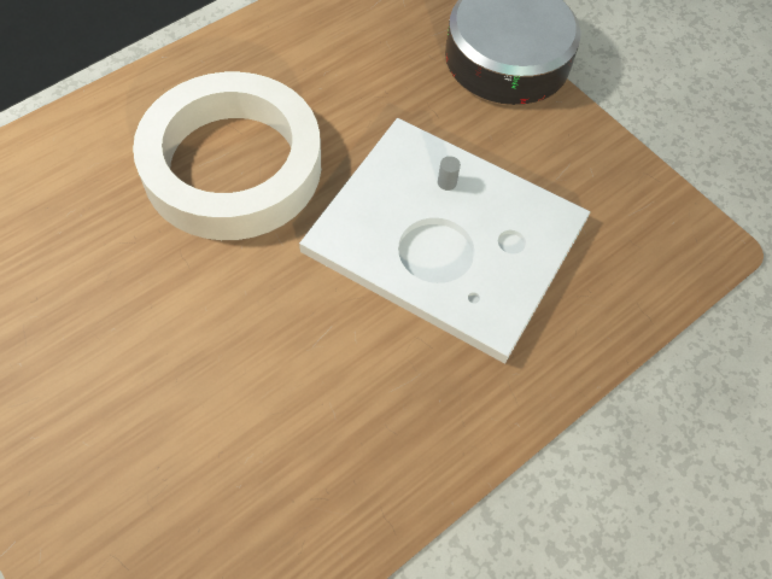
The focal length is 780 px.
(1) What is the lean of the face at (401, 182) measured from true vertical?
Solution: Roughly 90°.
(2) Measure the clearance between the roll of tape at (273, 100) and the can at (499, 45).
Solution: Roughly 0.10 meters.
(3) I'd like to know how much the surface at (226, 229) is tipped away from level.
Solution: Roughly 90°.
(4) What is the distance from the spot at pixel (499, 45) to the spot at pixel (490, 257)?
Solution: Roughly 0.14 meters.
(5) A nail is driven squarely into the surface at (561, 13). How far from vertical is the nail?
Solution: Roughly 1°.
